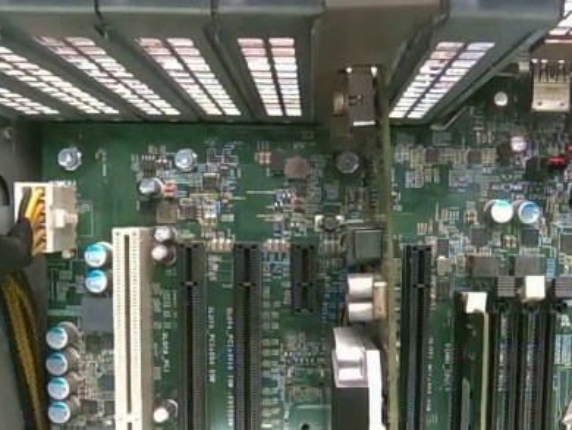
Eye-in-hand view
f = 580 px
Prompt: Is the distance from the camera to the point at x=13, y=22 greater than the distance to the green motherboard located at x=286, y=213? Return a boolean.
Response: false

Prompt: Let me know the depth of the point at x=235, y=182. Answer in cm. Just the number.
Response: 21.5

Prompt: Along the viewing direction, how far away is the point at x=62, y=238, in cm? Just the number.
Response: 20.3

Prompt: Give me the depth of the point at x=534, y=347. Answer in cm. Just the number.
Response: 20.4

